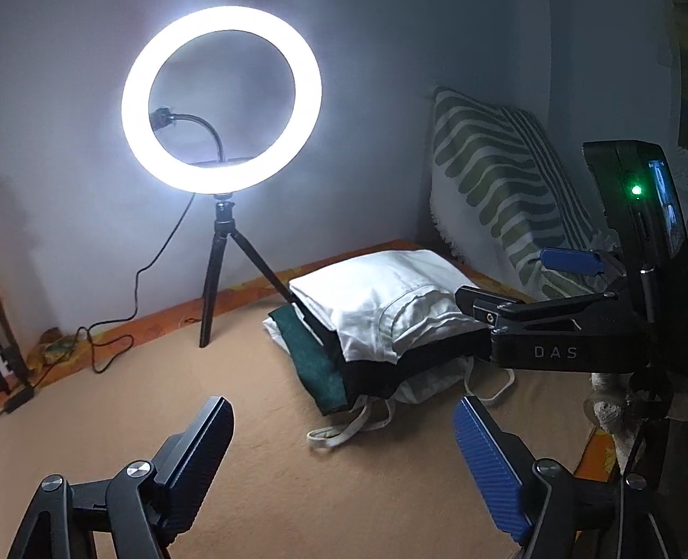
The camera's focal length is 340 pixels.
Pixel (376, 454) is at a depth of 29.3 cm.
Pixel (361, 296) appears at a camera distance of 37.8 cm.
The z-distance from the camera to pixel (237, 326) is 47.6 cm.
